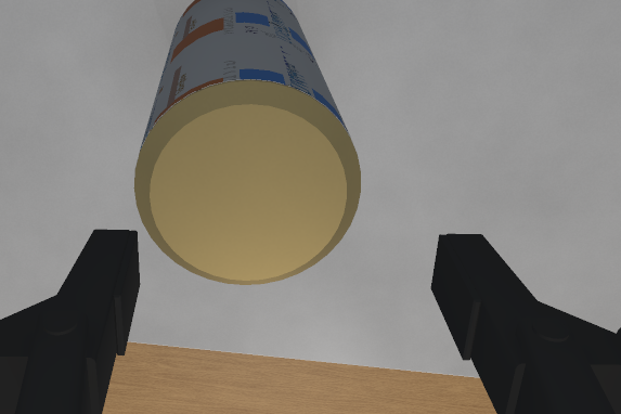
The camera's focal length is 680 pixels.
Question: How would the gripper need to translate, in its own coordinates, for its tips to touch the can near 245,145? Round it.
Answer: left by 1 cm / up by 1 cm / forward by 3 cm

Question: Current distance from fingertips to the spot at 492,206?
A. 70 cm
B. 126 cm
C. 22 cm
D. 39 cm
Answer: C

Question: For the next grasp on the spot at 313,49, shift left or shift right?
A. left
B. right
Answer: B

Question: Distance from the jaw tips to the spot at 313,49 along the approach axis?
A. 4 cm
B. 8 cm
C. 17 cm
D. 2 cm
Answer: C

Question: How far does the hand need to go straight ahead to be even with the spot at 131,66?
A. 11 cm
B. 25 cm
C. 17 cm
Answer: C

